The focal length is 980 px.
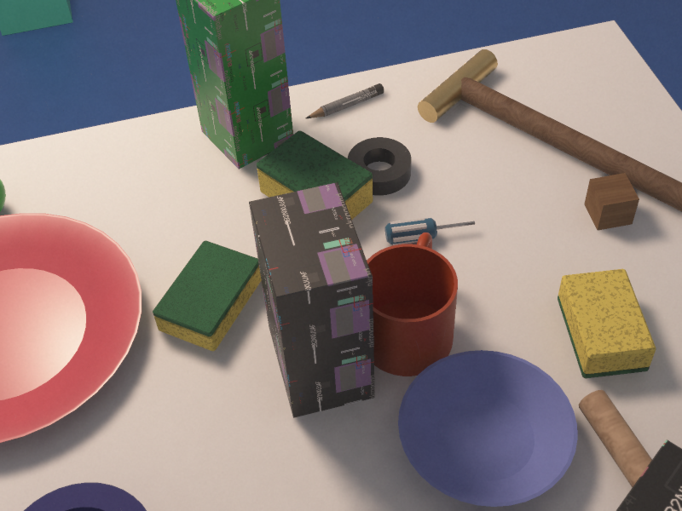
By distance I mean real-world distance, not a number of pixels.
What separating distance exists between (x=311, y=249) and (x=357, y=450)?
0.606 feet

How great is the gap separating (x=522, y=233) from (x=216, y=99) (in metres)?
0.33

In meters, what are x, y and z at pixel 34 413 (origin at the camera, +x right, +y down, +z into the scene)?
(-0.255, 0.132, 0.817)

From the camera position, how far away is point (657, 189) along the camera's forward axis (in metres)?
0.95

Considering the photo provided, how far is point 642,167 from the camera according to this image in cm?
95.9

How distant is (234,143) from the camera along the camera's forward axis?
0.98 metres

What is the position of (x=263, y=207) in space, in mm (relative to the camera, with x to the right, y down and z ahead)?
(-59, -37, 750)

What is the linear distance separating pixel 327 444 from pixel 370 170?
299 mm

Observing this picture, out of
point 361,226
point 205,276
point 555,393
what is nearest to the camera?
point 555,393

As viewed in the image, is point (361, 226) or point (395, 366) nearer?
point (395, 366)

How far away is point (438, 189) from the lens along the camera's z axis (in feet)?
3.23

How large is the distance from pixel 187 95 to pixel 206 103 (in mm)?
1442

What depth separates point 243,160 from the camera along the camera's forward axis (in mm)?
1009

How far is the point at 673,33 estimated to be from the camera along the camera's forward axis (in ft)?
8.14

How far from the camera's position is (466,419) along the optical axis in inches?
31.91

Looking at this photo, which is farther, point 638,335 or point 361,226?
point 361,226

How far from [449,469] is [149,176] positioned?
445 mm

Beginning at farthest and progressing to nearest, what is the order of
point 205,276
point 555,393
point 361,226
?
point 361,226
point 205,276
point 555,393

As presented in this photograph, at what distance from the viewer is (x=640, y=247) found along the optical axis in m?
0.93

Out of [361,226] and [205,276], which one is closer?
[205,276]

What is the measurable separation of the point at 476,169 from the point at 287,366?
0.34 m

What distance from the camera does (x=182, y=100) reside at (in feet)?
7.83

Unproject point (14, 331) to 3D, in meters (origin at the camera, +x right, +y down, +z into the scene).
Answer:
(-0.295, 0.069, 0.886)
